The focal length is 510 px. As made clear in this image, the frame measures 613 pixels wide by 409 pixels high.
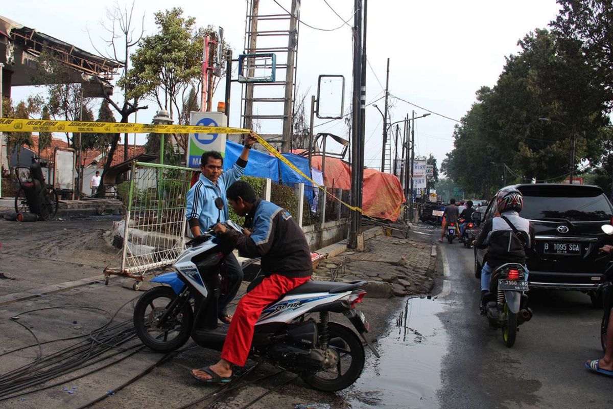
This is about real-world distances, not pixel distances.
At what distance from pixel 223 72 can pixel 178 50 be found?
6.86 meters

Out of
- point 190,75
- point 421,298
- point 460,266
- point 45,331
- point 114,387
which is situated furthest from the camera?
point 190,75

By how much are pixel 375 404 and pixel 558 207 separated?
16.2 ft

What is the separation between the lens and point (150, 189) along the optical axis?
287 inches

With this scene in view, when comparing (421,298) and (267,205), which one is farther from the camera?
(421,298)

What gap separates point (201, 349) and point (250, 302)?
48.3 inches

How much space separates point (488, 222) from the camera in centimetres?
619

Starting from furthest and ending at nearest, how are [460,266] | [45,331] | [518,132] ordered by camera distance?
[518,132]
[460,266]
[45,331]

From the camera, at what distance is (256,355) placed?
13.6 feet

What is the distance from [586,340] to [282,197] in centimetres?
718

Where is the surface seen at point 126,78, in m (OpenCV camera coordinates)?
(-7.25, -5.05, 20.58)

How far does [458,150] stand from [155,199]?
66.2m

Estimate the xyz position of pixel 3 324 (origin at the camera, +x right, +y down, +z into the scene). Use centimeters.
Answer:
(-288, 114, 485)

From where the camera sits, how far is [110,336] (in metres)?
4.86

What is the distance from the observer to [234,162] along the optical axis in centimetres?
891

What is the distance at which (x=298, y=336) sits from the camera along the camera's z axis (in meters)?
3.98

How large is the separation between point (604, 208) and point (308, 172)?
6.58 metres

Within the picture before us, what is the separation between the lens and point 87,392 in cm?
362

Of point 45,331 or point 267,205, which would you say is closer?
point 267,205

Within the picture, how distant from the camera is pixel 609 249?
16.4ft

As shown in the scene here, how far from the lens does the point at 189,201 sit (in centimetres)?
509

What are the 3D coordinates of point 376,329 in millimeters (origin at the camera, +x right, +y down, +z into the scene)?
(846, 1515, 6195)
